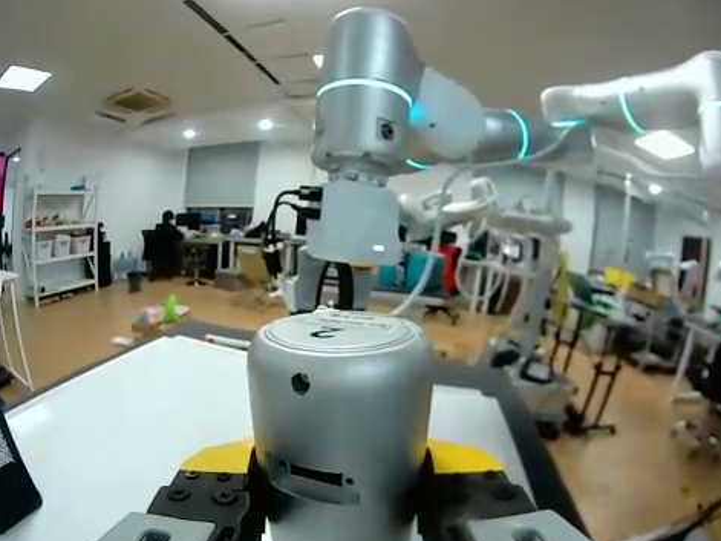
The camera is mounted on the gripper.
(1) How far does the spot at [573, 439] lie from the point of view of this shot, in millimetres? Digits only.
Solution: 1417
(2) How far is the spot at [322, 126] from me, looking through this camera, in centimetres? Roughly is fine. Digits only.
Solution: 29
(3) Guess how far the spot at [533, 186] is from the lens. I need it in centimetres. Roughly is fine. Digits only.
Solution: 470
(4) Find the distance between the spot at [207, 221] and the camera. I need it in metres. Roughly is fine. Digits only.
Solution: 5.37
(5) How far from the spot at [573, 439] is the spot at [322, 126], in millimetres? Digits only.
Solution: 2043
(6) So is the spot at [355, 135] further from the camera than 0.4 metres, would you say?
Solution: nope
